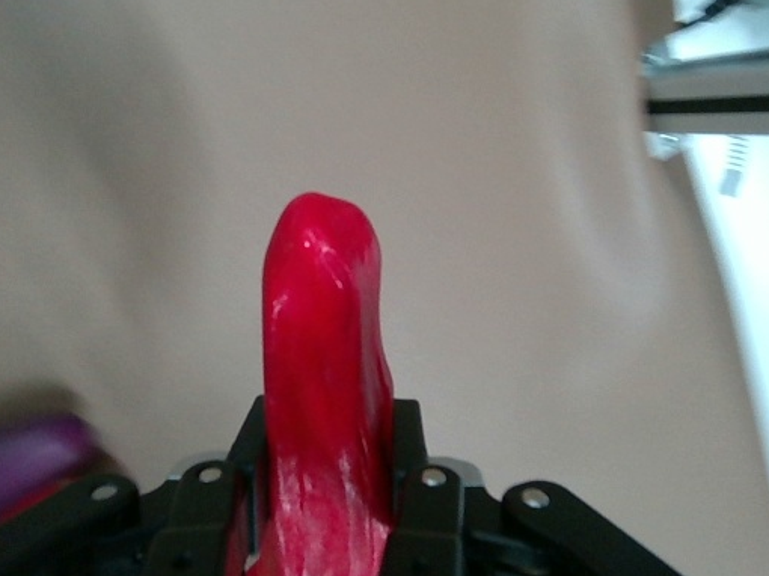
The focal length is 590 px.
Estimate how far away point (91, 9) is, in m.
0.287
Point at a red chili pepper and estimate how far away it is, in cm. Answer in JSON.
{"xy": [329, 400], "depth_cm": 12.4}
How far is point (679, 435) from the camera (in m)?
0.461
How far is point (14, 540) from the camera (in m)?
0.095
